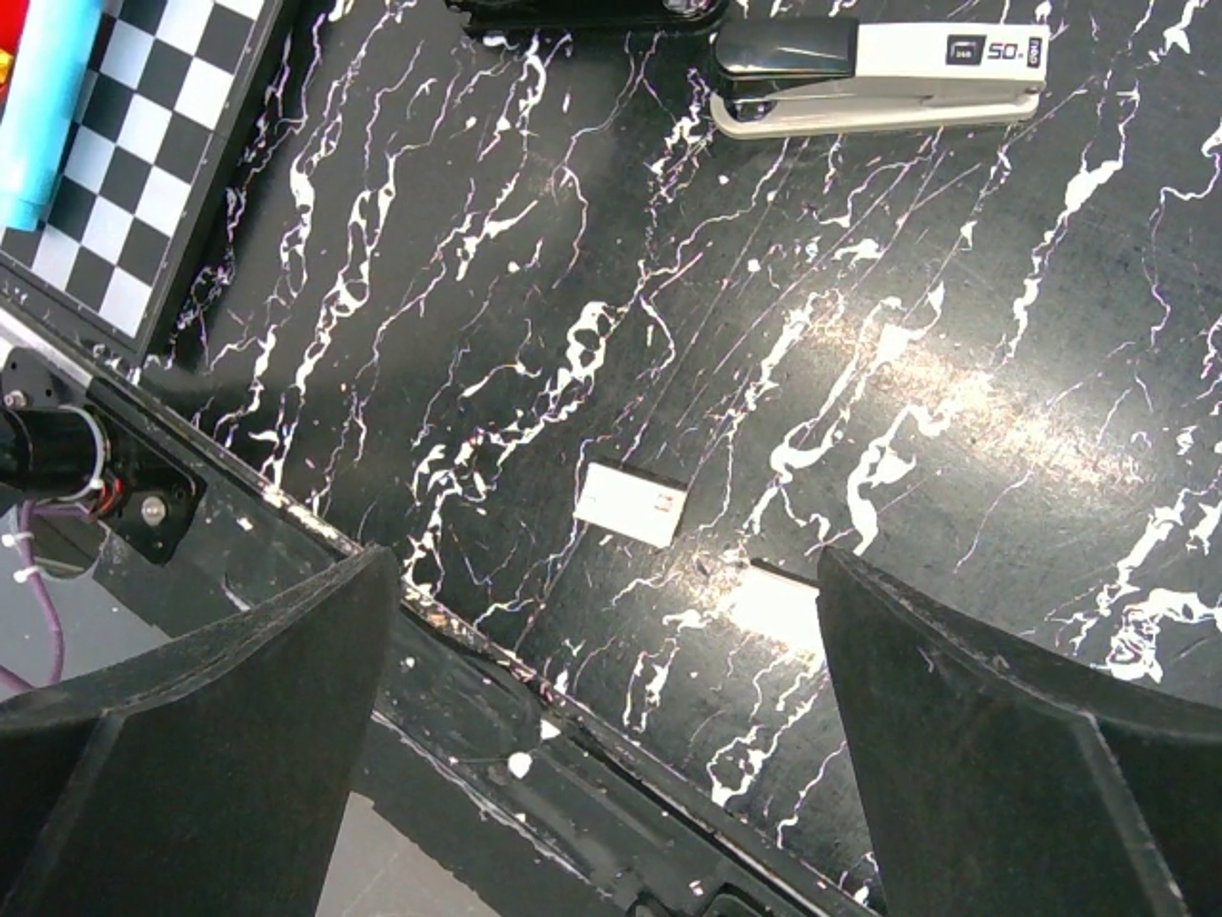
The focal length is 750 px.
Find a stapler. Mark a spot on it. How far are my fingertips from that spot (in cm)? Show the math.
Where the fingertips would meet: pixel (604, 565), depth ~ 14.9 cm
Stapler: pixel (833, 75), depth ~ 32.6 cm
Ahead = object depth - fingertip depth = 32.6 - 14.9 = 17.7 cm
Right of the fingertips ~ 9.9 cm
Down from the fingertips ~ -19.1 cm
Total distance = sqrt(ahead**2 + right**2 + down**2) = sqrt(17.7**2 + 9.9**2 + (-19.1)**2) = 27.9 cm
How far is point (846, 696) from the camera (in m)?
0.131
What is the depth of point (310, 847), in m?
0.108
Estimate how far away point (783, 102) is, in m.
0.371
